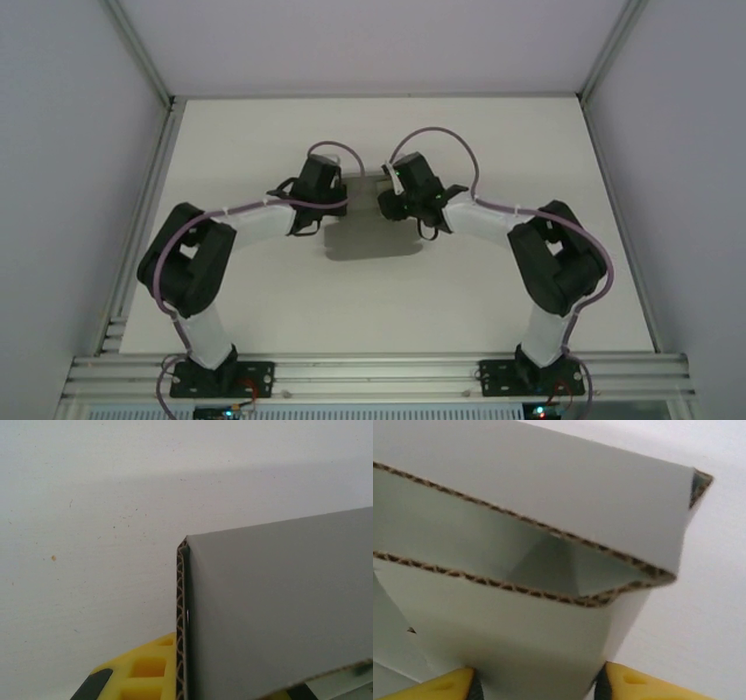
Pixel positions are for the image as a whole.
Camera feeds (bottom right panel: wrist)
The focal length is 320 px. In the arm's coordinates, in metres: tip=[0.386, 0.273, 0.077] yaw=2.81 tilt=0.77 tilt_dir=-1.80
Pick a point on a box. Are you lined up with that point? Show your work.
Box: at (518, 636)
Spot straight below the gripper: (538, 683)
Gap right in the image ~ -0.002 m
Gap up in the image ~ 0.011 m
Image right, in the arm's axes = (cos(yaw), sin(yaw)) = (cos(2.81), sin(2.81)) = (-0.946, 0.326)
Image up, in the arm's axes = (-sin(yaw), cos(yaw)) = (-0.326, -0.946)
Move = gap right * image right + gap up * image up = -0.002 * (-0.946, 0.326) + 0.011 * (-0.326, -0.946) = (-0.002, -0.011) m
Target = tip + move = (0.386, 0.273) + (-0.002, -0.011) = (0.384, 0.262) m
Length of the move = sqrt((-0.002)**2 + (-0.011)**2) = 0.011 m
Lined up (within 0.02 m)? 0.011 < 0.02, so yes
